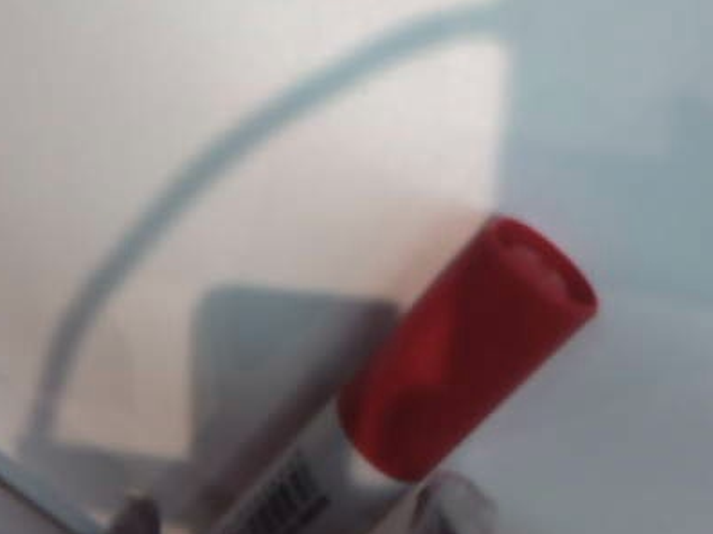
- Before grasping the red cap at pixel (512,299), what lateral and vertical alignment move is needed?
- right 2.5 cm, up 2.4 cm
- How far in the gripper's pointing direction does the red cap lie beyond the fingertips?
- about 0.8 cm
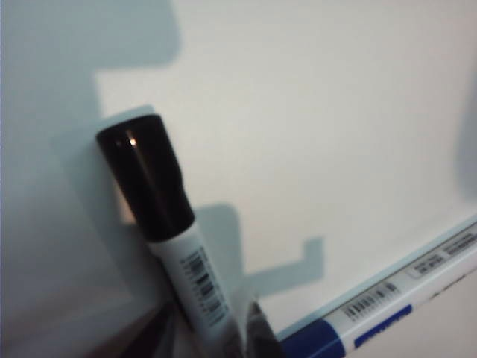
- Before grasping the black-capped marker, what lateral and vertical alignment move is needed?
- left 1.6 cm, up 4.7 cm
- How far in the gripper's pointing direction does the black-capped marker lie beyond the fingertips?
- about 0.8 cm
